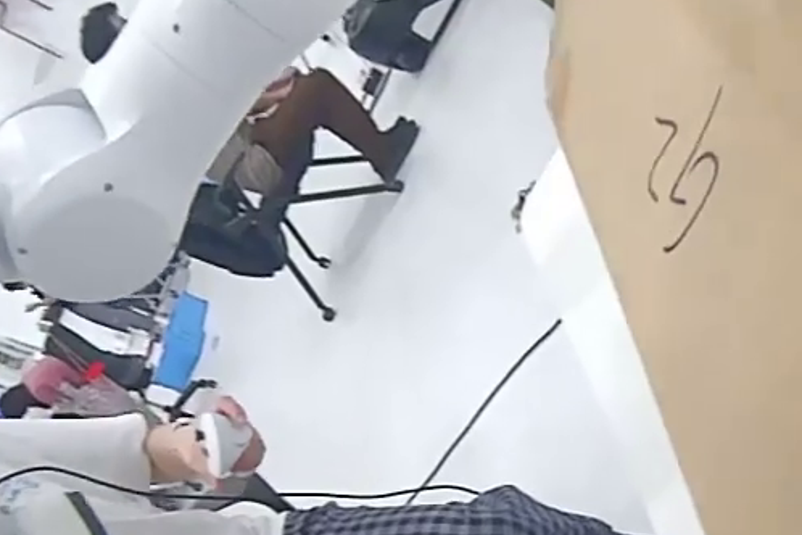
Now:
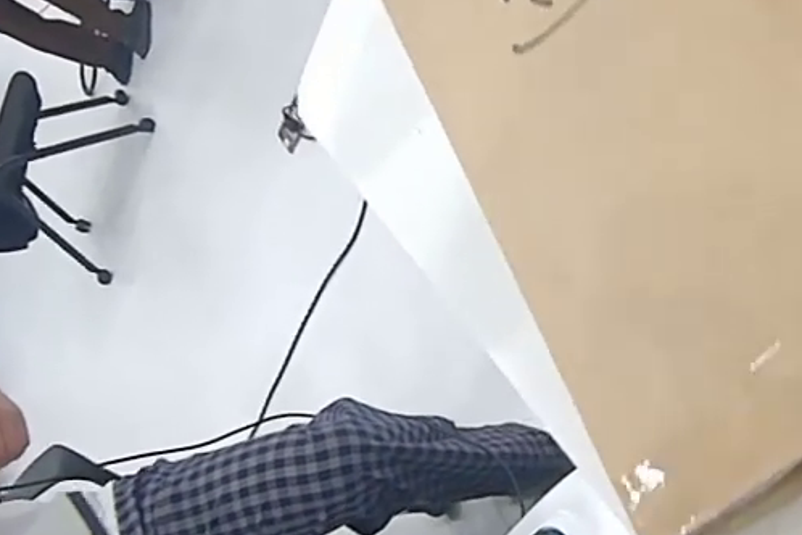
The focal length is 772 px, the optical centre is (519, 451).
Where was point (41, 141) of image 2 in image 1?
[304, 187]
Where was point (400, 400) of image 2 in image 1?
[562, 499]
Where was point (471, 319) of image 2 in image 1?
[638, 462]
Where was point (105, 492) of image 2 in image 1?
[278, 521]
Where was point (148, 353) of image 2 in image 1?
[350, 389]
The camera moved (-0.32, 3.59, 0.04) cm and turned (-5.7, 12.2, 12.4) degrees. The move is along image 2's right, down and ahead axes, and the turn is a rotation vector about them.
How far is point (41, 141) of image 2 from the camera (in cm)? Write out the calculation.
Same point in image 1: (304, 187)
Lens distortion: too large to triangulate
Estimated depth ≈ 301.0 cm
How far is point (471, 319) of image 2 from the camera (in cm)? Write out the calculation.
Same point in image 1: (638, 462)
Lens distortion: small
Corrected for the turn = (638, 462) rotated by (5.7, -12.2, -12.4) degrees = (465, 378)
Shift in y = 378 − 319 = 59 px
Pixels from centre = 378 − 451 = -73 px
Depth = (focal length × move down − pixels from centre × move ahead) / shift = (772 × 3.59 − (-73) × 0.04) / 59 = (2771.48 − (-2.92)) / 59 = 2774.4 / 59 = 47.0 cm
